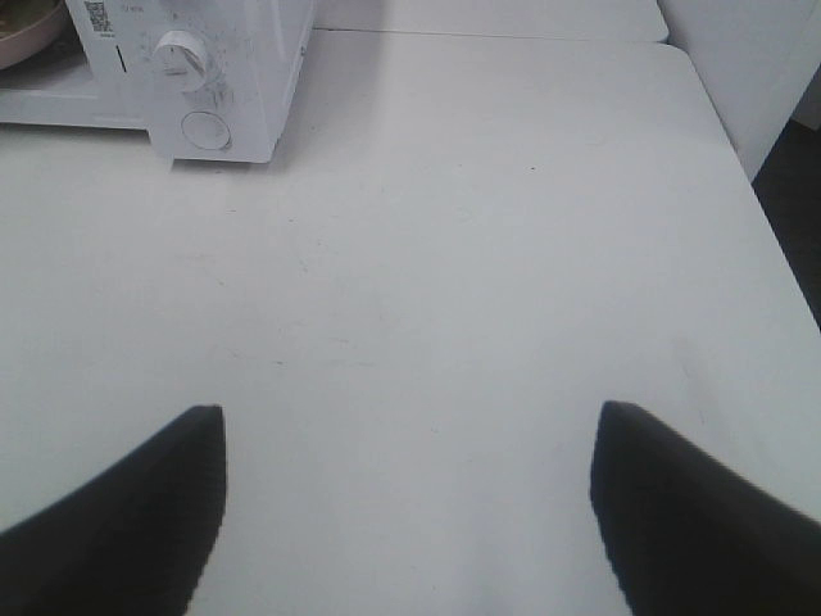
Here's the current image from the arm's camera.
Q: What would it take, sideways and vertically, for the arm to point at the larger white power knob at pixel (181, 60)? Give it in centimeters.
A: Left 14.6 centimetres and up 5.7 centimetres
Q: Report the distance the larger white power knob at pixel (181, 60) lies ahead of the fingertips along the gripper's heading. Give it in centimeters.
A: 35.8 centimetres
